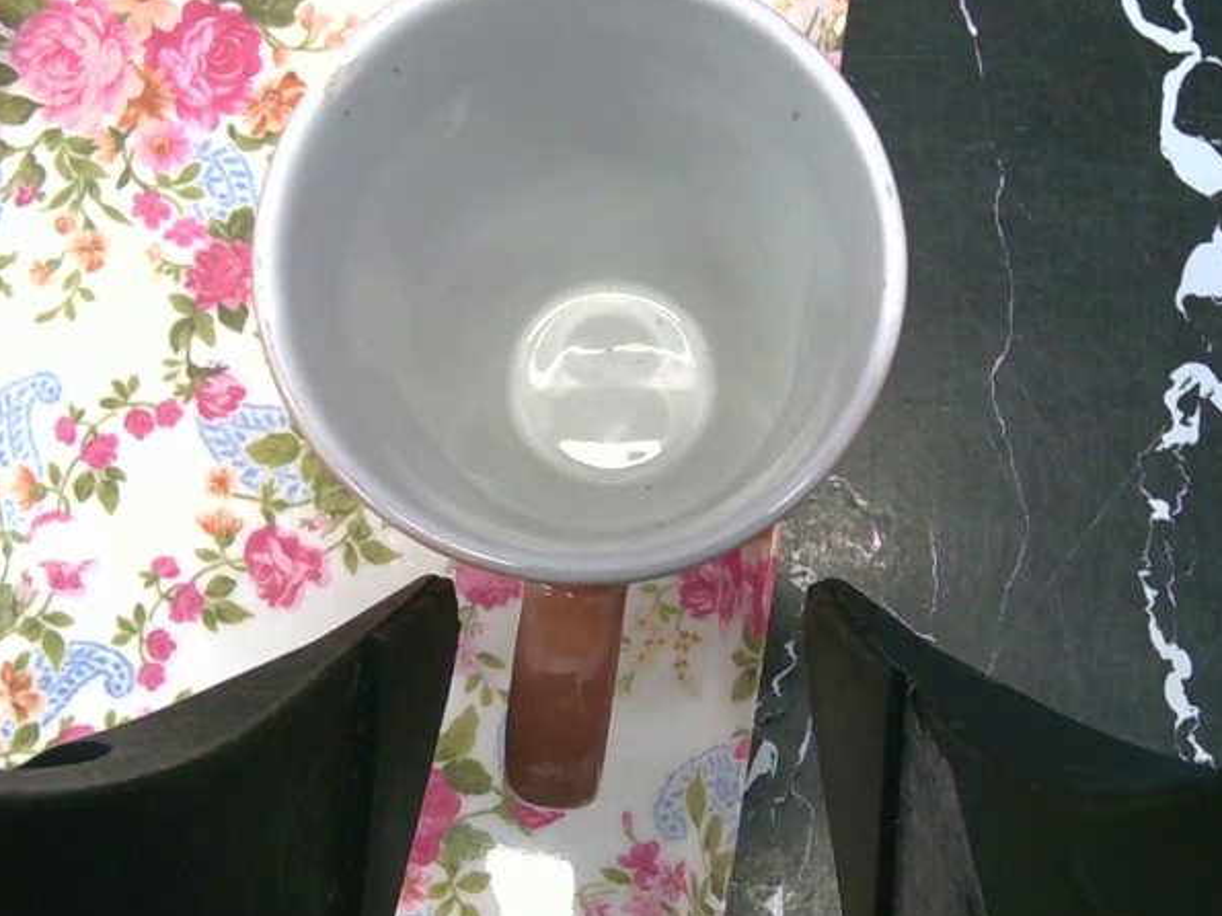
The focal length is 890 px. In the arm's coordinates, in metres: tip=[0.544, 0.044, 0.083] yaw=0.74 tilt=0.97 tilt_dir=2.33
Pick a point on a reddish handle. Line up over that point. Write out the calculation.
Reddish handle: pixel (569, 621)
Spot straight below the gripper: (624, 597)
Error right in the image: about -0.007 m
Error up in the image: about -0.003 m
Image right, in the arm's axes = (cos(yaw), sin(yaw)) = (cos(0.74), sin(0.74)) = (0.738, 0.674)
Image up, in the arm's axes = (-sin(yaw), cos(yaw)) = (-0.674, 0.738)
Move = error right * image right + error up * image up = -0.007 * (0.738, 0.674) + (-0.003) * (-0.674, 0.738) = (-0.003, -0.007) m
New position = tip + move = (0.544, 0.044) + (-0.003, -0.007) = (0.541, 0.037) m
Length of the move = sqrt((-0.003)^2 + (-0.007)^2) = 0.008 m
Lined up to begin with (within 0.02 m)? 0.008 < 0.02, so yes
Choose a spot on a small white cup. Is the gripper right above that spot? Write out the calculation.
Small white cup: pixel (582, 237)
Spot straight below the gripper: (624, 597)
Error right in the image: about -0.007 m
Error up in the image: about 0.061 m
Image right, in the arm's axes = (cos(yaw), sin(yaw)) = (cos(0.74), sin(0.74)) = (0.738, 0.674)
Image up, in the arm's axes = (-sin(yaw), cos(yaw)) = (-0.674, 0.738)
Move = error right * image right + error up * image up = -0.007 * (0.738, 0.674) + 0.061 * (-0.674, 0.738) = (-0.046, 0.040) m
New position = tip + move = (0.544, 0.044) + (-0.046, 0.040) = (0.498, 0.084) m
Length of the move = sqrt((-0.046)^2 + 0.040^2) = 0.061 m
Lined up (within 0.02 m)? 0.061 >= 0.02, so no
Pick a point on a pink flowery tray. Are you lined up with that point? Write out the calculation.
Pink flowery tray: pixel (97, 535)
Spot straight below the gripper: (624, 597)
Error right in the image: about -0.131 m
Error up in the image: about 0.014 m
Image right, in the arm's axes = (cos(yaw), sin(yaw)) = (cos(0.74), sin(0.74)) = (0.738, 0.674)
Image up, in the arm's axes = (-sin(yaw), cos(yaw)) = (-0.674, 0.738)
Move = error right * image right + error up * image up = -0.131 * (0.738, 0.674) + 0.014 * (-0.674, 0.738) = (-0.106, -0.078) m
New position = tip + move = (0.544, 0.044) + (-0.106, -0.078) = (0.438, -0.034) m
Length of the move = sqrt((-0.106)^2 + (-0.078)^2) = 0.132 m
Lined up (within 0.02 m)? 0.132 >= 0.02, so no
